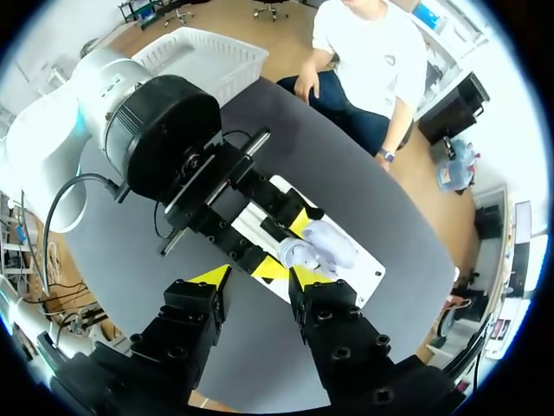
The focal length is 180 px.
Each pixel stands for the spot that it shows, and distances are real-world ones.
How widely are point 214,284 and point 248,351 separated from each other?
0.295m

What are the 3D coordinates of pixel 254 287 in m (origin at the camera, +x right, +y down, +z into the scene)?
(-0.020, 0.143, 0.284)

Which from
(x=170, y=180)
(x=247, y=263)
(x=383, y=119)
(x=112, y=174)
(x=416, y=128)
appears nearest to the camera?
(x=170, y=180)

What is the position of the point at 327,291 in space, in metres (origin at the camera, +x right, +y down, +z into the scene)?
(0.028, 0.041, 0.074)

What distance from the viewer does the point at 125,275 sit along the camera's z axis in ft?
0.863

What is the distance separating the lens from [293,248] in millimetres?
118

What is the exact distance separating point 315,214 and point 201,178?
7.97 inches

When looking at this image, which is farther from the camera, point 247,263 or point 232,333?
point 232,333

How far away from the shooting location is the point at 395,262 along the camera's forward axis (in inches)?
12.27

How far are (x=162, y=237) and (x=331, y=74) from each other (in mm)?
879

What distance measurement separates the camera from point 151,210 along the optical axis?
0.292m

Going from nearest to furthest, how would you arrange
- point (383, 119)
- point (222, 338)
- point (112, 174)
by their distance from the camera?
point (222, 338) → point (112, 174) → point (383, 119)

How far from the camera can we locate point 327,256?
0.118 m

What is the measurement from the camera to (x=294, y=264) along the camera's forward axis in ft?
0.372

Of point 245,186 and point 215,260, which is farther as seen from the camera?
point 215,260

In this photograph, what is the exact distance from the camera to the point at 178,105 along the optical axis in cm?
6.4

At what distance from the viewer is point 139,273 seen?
26.8cm

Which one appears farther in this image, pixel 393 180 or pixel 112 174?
pixel 393 180

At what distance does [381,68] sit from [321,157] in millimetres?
469

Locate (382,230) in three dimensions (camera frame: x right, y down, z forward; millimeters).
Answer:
(238, 58, 322)

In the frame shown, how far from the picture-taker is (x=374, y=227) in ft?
1.054

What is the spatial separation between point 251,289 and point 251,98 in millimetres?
379

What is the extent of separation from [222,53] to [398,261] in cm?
66.8
